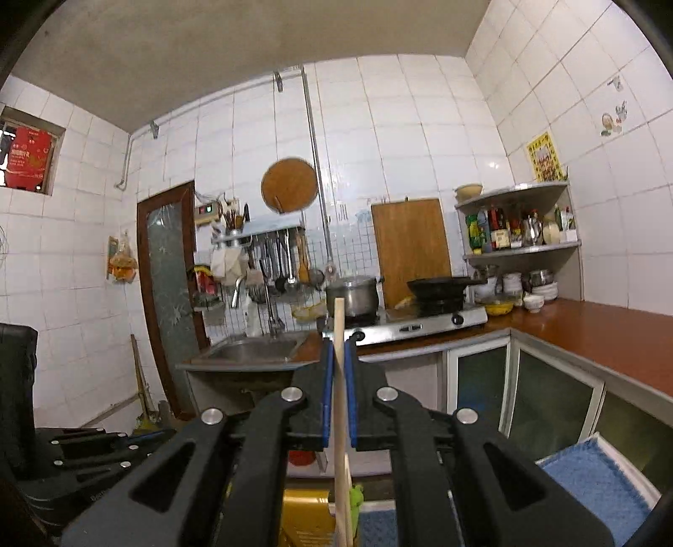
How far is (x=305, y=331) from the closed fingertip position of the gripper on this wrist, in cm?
139.0

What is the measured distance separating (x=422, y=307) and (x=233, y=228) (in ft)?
3.87

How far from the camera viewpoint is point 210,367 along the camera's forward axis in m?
1.00

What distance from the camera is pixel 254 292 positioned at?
4.932 feet

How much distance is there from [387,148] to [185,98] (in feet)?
5.63

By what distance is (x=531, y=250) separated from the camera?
3.340 ft

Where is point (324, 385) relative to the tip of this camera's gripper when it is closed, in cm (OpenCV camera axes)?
(-0.6, 0.0, -4.6)

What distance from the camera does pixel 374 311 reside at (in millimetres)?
1157

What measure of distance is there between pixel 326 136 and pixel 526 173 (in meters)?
1.34

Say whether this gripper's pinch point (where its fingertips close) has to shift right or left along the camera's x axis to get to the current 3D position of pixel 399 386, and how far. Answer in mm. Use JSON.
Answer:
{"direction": "right", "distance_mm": 258}

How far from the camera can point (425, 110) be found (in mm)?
1457

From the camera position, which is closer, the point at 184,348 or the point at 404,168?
the point at 404,168

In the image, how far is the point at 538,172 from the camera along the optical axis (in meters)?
1.13

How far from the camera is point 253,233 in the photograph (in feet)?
4.77

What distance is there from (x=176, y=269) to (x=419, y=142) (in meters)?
1.90

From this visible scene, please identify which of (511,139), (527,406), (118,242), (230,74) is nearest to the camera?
(527,406)

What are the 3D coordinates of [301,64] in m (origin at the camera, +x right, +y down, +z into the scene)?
(-0.273, -1.630, 1.484)

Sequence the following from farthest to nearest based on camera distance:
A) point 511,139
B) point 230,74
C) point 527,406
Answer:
point 230,74, point 511,139, point 527,406

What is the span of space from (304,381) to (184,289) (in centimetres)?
189.8

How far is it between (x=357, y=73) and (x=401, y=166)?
2.785ft

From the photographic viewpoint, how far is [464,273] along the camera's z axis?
4.820 ft

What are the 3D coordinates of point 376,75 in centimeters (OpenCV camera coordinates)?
(28.8, -148.1, 147.0)

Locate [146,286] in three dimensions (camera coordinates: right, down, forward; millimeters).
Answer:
(-1524, 80, 1660)

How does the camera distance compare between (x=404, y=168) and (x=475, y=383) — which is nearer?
(x=475, y=383)

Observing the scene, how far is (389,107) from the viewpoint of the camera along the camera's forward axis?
1475 millimetres

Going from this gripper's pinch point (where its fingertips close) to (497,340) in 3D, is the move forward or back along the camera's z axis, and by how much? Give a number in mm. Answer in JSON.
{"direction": "forward", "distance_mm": 766}

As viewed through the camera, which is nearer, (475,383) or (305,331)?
(475,383)
